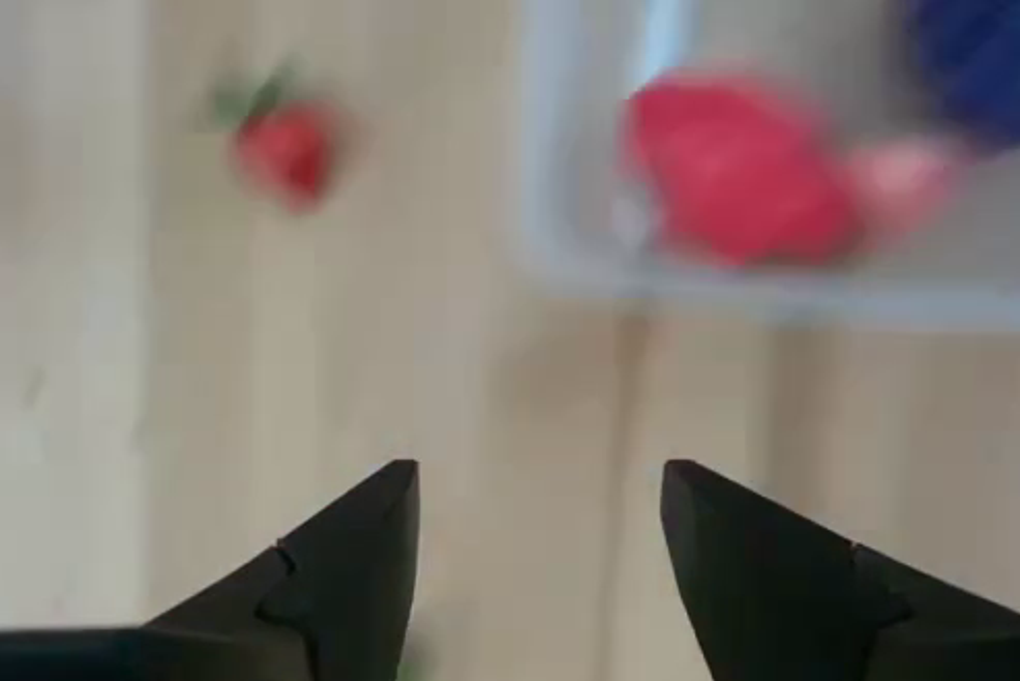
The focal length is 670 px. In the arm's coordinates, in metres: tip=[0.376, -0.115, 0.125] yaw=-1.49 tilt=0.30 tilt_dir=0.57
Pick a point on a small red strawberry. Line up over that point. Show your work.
Small red strawberry: pixel (284, 123)
Going straight down, the gripper lands at: (569, 403)
Gap right in the picture ≈ -0.092 m
Gap up in the picture ≈ 0.094 m
Picture right, in the arm's axes = (cos(yaw), sin(yaw)) = (cos(-1.49), sin(-1.49)) = (0.081, -0.997)
Picture up, in the arm's axes = (-sin(yaw), cos(yaw)) = (0.997, 0.081)
Move = gap right × picture right + gap up × picture up = -0.092 × (0.081, -0.997) + 0.094 × (0.997, 0.081) = (0.086, 0.099) m
Target = tip + move = (0.376, -0.115) + (0.086, 0.099) = (0.462, -0.016) m
Distance to move = √(0.086² + 0.099²) = 0.131 m
Lined up before moving (within 0.02 m)? 0.131 ≥ 0.02, so no
